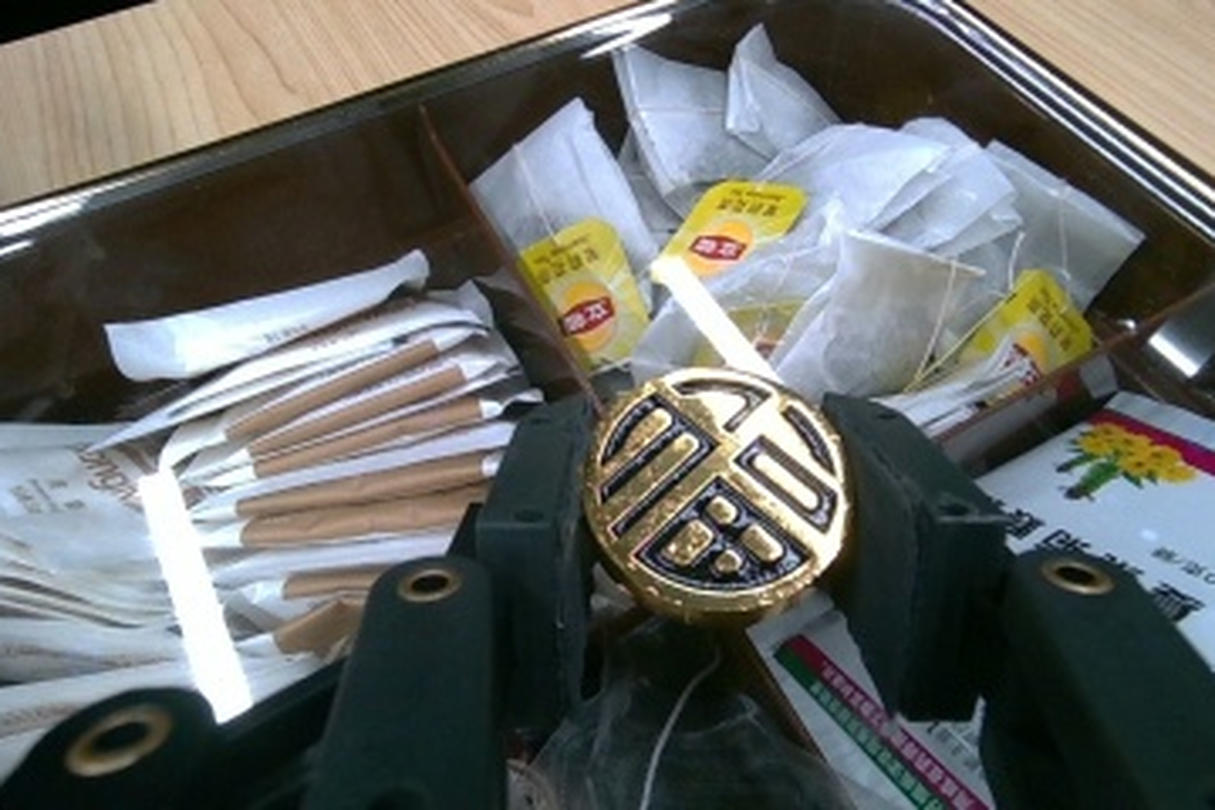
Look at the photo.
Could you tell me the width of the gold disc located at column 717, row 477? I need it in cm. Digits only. 2.8
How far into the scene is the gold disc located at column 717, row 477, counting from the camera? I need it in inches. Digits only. 3.2
